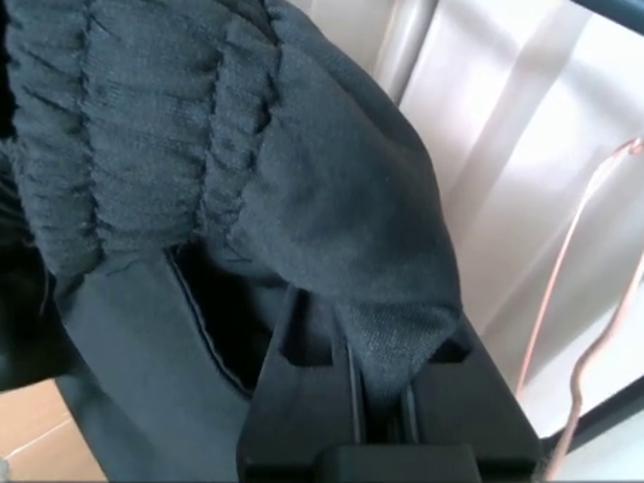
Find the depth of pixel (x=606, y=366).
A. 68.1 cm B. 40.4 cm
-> A. 68.1 cm
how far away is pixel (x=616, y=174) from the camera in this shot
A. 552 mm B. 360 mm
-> A. 552 mm
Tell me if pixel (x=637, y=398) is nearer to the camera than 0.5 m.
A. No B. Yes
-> B. Yes
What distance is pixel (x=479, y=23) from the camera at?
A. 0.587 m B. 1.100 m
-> A. 0.587 m
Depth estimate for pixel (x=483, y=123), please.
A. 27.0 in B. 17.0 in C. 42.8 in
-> A. 27.0 in
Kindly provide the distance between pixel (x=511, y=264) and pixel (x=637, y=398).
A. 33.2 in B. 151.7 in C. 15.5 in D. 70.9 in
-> C. 15.5 in
